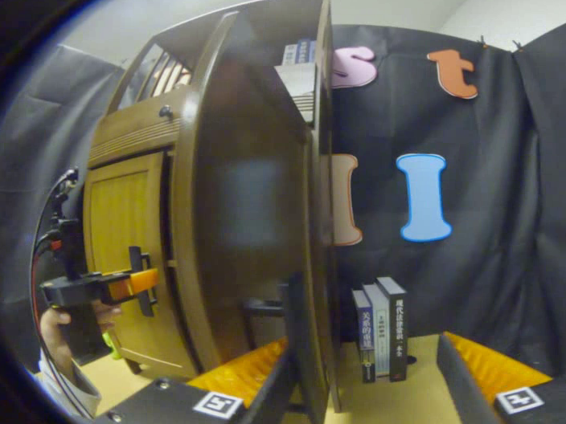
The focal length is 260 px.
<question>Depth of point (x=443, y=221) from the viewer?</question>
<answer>27.2 in</answer>
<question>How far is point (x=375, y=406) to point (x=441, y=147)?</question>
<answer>34.4 in</answer>
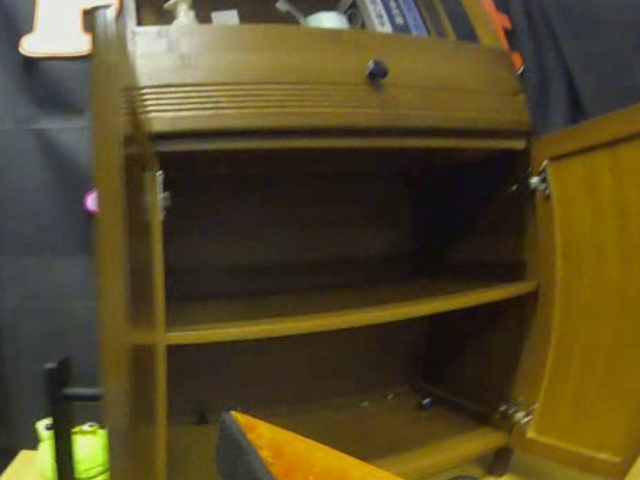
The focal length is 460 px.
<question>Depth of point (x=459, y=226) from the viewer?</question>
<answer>29.4 in</answer>
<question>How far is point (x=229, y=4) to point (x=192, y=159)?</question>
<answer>19.0 in</answer>
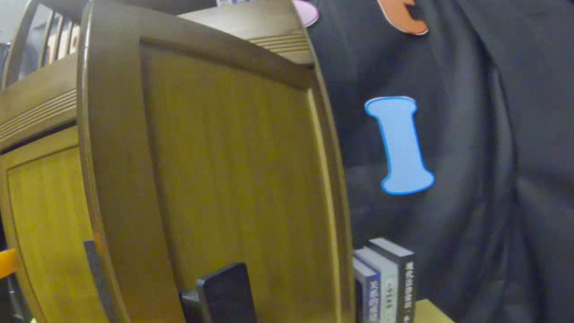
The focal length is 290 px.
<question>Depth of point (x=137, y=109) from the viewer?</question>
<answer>5.6 in</answer>
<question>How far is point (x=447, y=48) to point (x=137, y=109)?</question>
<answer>40.6 in</answer>
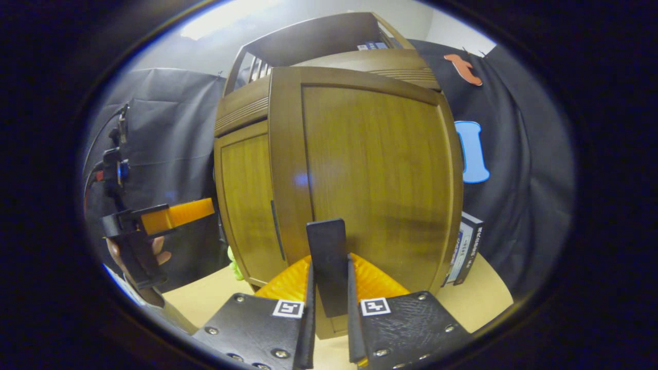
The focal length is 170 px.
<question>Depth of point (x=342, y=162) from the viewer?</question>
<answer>6.0 in</answer>
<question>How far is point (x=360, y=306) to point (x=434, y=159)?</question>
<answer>7.3 in</answer>
